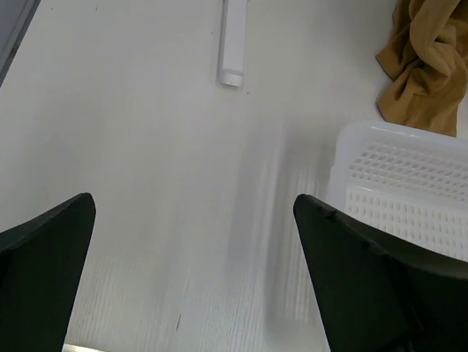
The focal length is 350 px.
Check whether the white perforated basket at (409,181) lies right of the TCP. Answer in JSON.
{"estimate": true}
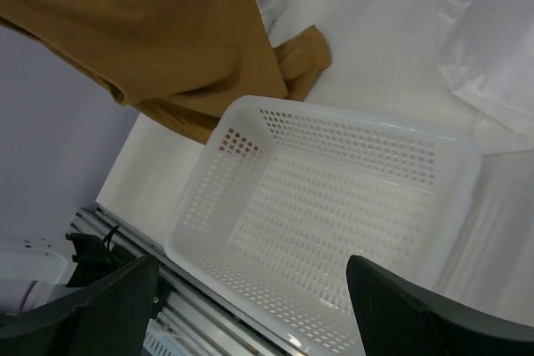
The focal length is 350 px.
Check whether the white perforated basket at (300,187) lies right of the TCP. Answer in JSON.
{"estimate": true}
